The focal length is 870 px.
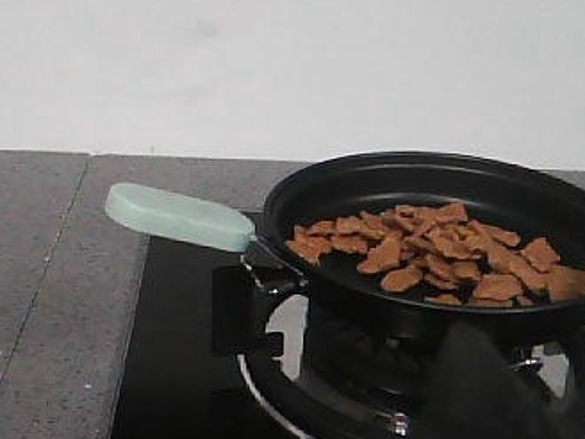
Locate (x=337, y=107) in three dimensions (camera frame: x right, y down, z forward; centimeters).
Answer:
(3.5, -8.6, 68.2)

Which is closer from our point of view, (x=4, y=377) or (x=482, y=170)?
(x=4, y=377)

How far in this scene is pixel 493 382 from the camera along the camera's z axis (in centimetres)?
10.3

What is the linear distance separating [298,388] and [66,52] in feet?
1.166

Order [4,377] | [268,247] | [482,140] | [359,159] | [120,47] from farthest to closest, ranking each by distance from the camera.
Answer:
[482,140] > [120,47] > [359,159] > [4,377] > [268,247]

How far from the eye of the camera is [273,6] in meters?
0.640

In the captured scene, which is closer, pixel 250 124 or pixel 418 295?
pixel 418 295

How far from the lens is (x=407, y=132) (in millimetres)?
696

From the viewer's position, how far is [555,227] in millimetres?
457

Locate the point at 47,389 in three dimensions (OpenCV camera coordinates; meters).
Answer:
(-0.121, 0.084, 0.423)

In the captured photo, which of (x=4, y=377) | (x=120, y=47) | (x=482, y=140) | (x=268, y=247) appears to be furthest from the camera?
(x=482, y=140)

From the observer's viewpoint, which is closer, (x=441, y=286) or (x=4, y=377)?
(x=441, y=286)

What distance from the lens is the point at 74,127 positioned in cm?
67.6

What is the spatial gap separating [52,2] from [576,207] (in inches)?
15.38

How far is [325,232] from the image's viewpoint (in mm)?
439

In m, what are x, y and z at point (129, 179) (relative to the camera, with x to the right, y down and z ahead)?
(-0.122, -0.030, 0.648)

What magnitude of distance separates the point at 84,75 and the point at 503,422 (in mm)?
601

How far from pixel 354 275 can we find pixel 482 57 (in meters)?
0.313

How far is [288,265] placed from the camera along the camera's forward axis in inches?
14.92

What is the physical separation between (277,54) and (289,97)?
0.036 metres

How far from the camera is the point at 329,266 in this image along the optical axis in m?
0.420

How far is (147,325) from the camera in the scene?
0.475 m

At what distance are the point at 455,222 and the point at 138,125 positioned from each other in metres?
0.305
